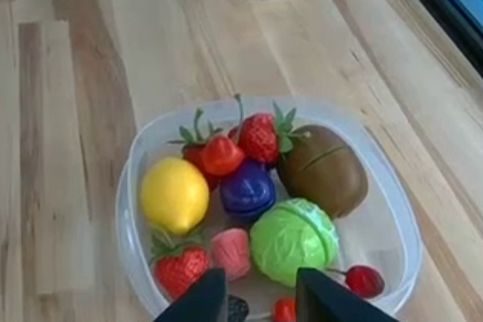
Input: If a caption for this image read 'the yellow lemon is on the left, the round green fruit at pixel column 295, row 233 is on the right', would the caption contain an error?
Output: No.
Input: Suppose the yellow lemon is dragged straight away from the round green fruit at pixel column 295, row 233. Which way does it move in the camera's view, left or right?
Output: Left.
